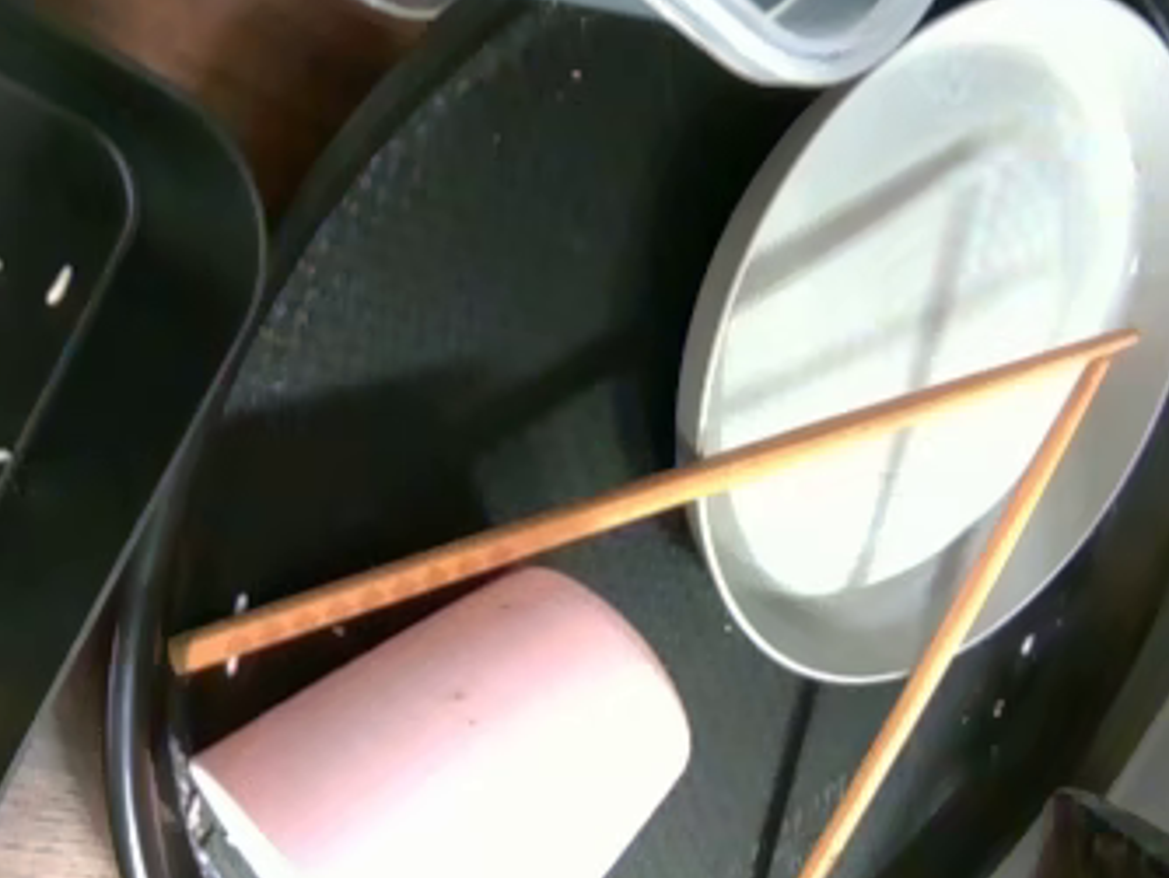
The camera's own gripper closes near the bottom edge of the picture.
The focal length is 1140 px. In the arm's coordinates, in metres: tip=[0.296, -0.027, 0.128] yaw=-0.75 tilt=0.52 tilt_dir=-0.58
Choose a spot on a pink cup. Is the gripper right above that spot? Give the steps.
Pink cup: at (432, 799)
Where the gripper would land: (162, 467)
Gap right in the image ~ 0.037 m
Gap up in the image ~ -0.064 m
Image right, in the arm's axes = (cos(yaw), sin(yaw)) = (cos(-0.75), sin(-0.75)) = (0.732, -0.682)
Image up, in the arm's axes = (-sin(yaw), cos(yaw)) = (0.682, 0.732)
Move = gap right * image right + gap up * image up = 0.037 * (0.732, -0.682) + (-0.064) * (0.682, 0.732) = (-0.017, -0.072) m
Target = tip + move = (0.296, -0.027) + (-0.017, -0.072) = (0.279, -0.099) m
Distance to move = sqrt((-0.017)**2 + (-0.072)**2) = 0.074 m
Lined up (within 0.02 m)? 0.074 >= 0.02, so no
